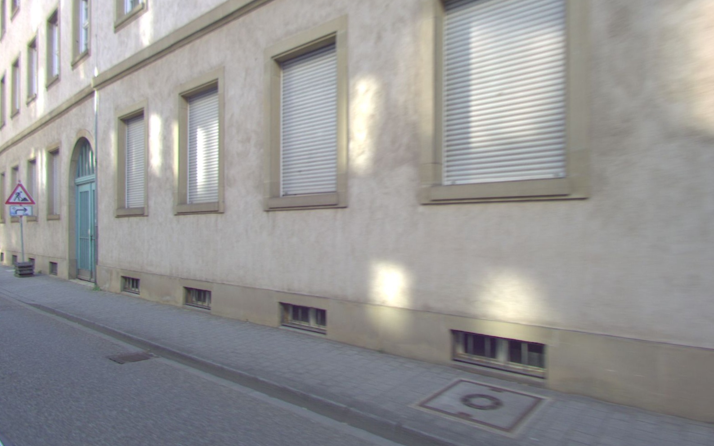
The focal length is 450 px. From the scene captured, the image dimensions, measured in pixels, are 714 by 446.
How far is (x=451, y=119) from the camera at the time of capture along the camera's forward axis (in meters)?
4.90

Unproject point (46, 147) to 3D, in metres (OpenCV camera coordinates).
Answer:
(-10.22, -2.42, 14.84)

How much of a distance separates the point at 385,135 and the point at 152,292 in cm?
636

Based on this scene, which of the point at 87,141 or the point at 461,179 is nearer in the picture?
the point at 461,179

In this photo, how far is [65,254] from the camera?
13.3 metres

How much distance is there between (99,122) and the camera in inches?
431

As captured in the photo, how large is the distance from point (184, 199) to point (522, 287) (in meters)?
6.51

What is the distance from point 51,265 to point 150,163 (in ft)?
27.3

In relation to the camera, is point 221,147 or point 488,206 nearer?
point 488,206

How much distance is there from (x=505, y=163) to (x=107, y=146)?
31.6ft

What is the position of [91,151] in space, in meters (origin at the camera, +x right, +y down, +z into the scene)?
(-6.83, -1.79, 11.57)

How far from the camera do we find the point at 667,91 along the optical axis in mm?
3505

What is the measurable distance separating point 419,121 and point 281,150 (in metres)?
2.55

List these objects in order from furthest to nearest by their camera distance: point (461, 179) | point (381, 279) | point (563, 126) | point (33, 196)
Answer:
point (33, 196) → point (381, 279) → point (461, 179) → point (563, 126)

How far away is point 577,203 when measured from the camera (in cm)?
396

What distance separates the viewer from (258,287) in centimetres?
681

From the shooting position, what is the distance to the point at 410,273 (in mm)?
5009

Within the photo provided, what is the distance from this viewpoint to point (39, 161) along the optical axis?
15.4 meters

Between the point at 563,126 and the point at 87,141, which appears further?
the point at 87,141

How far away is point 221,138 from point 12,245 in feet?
54.0

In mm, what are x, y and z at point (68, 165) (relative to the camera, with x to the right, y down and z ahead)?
(-8379, -1627, 13073)

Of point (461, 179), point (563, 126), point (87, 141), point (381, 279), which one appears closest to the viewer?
point (563, 126)

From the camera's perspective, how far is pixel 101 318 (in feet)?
35.0
